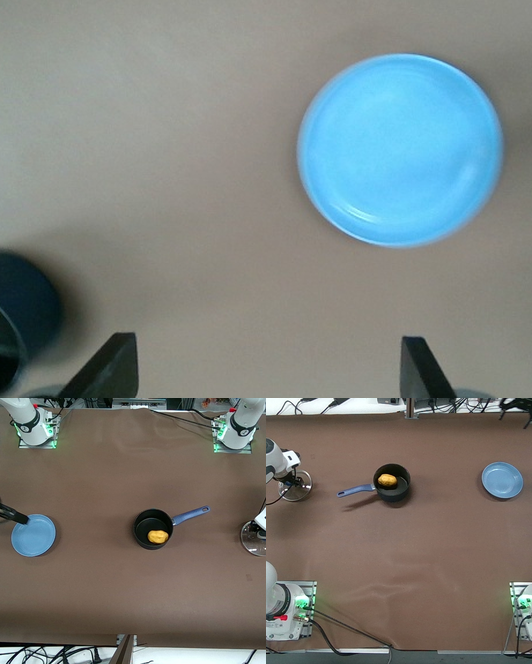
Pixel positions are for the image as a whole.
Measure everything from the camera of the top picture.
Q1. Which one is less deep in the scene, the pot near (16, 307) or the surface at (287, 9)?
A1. the surface at (287, 9)

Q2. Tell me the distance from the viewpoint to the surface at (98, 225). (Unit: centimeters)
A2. 55.5 centimeters

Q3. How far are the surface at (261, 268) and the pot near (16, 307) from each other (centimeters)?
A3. 27.7 centimeters

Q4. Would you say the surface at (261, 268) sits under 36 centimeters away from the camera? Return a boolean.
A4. false

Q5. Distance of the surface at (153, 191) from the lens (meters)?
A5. 0.528 meters

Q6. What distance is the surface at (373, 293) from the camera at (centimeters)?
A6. 52.2 centimeters

